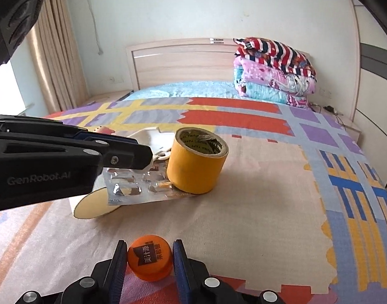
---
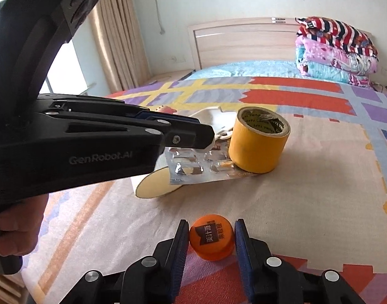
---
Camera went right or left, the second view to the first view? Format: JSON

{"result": "right"}

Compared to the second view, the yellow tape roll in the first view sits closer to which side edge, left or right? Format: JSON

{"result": "left"}

